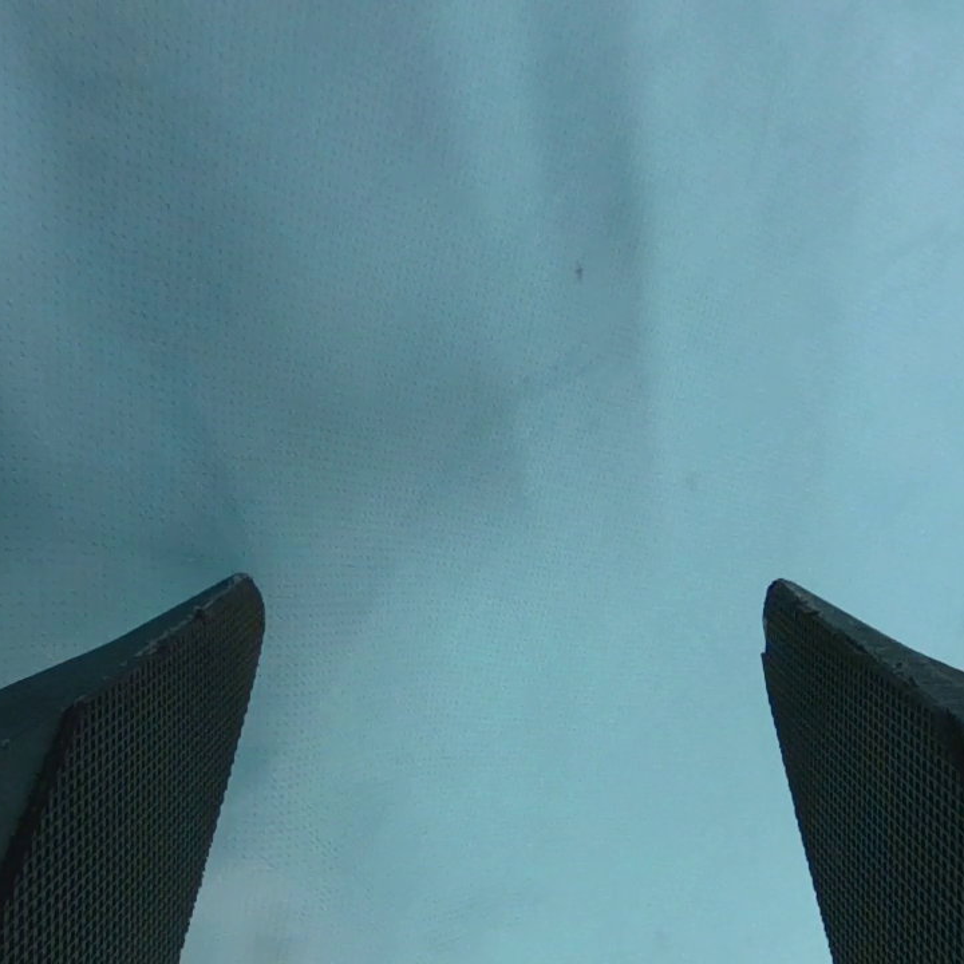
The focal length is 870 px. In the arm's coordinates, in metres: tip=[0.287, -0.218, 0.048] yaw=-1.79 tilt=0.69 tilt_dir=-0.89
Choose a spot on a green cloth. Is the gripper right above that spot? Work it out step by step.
Green cloth: at (490, 301)
Spot straight below the gripper: (420, 517)
Offset right in the picture ≈ 0.016 m
Offset up in the picture ≈ 0.044 m
Picture right, in the arm's axes = (cos(yaw), sin(yaw)) = (cos(-1.79), sin(-1.79)) = (-0.217, -0.976)
Picture up, in the arm's axes = (-sin(yaw), cos(yaw)) = (0.976, -0.217)
Move = offset right * picture right + offset up * picture up = 0.016 * (-0.217, -0.976) + 0.044 * (0.976, -0.217) = (0.039, -0.025) m
Goal = tip + move = (0.287, -0.218) + (0.039, -0.025) = (0.326, -0.243) m
Distance to move = sqrt(0.039^2 + (-0.025)^2) = 0.046 m
Lined up (within 0.02 m)? 0.046 >= 0.02, so no
